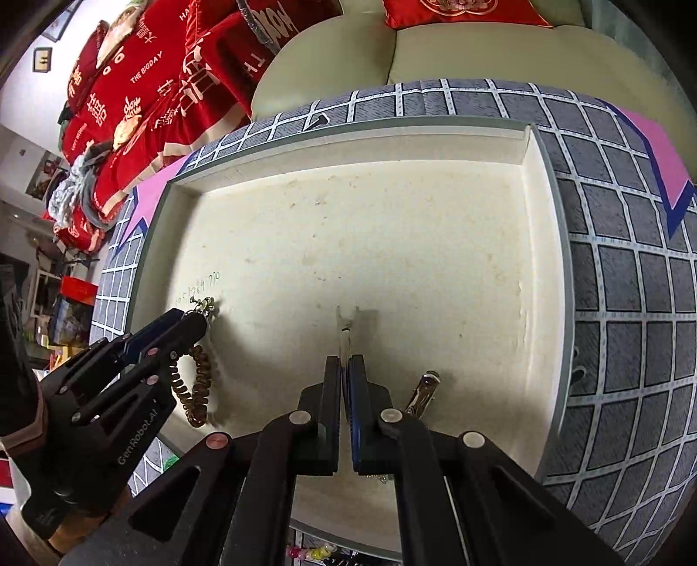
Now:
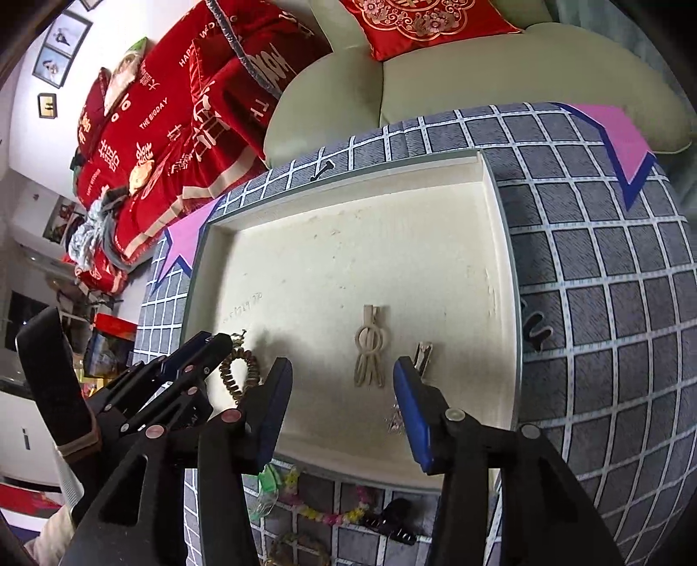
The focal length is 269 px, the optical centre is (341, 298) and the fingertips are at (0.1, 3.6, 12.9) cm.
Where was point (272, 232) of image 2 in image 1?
[242, 196]
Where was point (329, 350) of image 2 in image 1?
[296, 360]
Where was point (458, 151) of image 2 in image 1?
[495, 119]
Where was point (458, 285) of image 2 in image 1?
[482, 297]
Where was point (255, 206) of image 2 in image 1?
[224, 162]
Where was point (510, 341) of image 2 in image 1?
[544, 382]
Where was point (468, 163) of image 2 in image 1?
[507, 138]
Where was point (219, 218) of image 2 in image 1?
[182, 176]
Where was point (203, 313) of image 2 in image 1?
[153, 290]
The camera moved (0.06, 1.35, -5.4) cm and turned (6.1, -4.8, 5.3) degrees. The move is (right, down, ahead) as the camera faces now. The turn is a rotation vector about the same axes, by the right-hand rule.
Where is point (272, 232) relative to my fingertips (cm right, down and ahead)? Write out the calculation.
Same point in image 1: (242, 196)
Lens distortion: too large to triangulate
Depth by eye ~ 26.3 cm
Right of the camera ~ -7.1 cm
Down from the camera ~ -6.7 cm
From the fingertips = (right, down, depth) - fingertips = (-7.1, -6.7, 26.3) - (0.1, 3.6, 12.9) = (-7.2, -10.3, 13.4) cm
Between the fingers? no
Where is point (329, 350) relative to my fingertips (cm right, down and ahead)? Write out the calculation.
Same point in image 1: (296, 360)
Lens distortion: small
Without the rotation = (296, 360) rotated by (-6.1, 4.8, -5.3) degrees = (325, 393)
Disparity in y = 393 - 350 = 43 px
Pixels from centre = 393 - 298 = 95 px
Depth = (focal length * move down - pixels from centre * move ahead) / disparity = (269 * 1.35 - 95 * (-5.4)) / 43 = (363.15 - (-513)) / 43 = 876.15 / 43 = 20.4 cm
Right of the camera = (x - centre x) * depth / focal length = (329 - 341) * 20.4 / 269 = -0.9 cm
Down from the camera = (y - centre y) * depth / focal length = (350 - 298) * 20.4 / 269 = 3.9 cm
From the fingertips = (right, down, depth) - fingertips = (-0.9, 3.9, 20.4) - (0.1, 3.6, 12.9) = (-1.0, 0.3, 7.5) cm
Between the fingers? no
